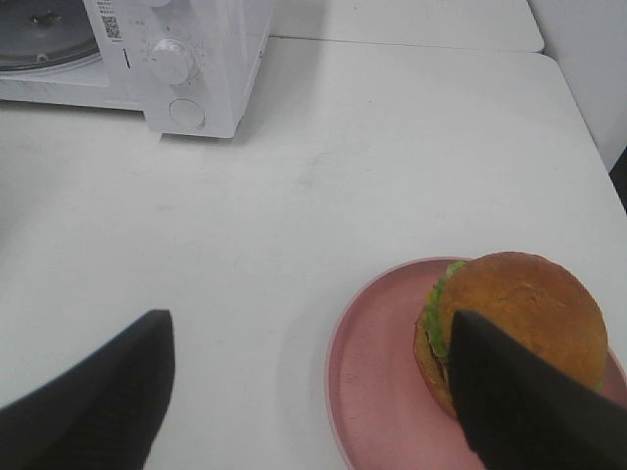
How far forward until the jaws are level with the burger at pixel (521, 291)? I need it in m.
It's 0.122 meters.
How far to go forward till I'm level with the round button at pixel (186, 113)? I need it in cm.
The round button at pixel (186, 113): 40.9 centimeters.
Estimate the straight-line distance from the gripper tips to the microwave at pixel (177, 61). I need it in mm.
Distance is 381 millimeters.
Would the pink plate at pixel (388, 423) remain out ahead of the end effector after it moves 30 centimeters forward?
No.
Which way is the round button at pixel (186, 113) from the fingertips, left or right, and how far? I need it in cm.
12.2 centimeters left.
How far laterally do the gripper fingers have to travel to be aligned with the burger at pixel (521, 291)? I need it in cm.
About 11.0 centimeters right, I think.
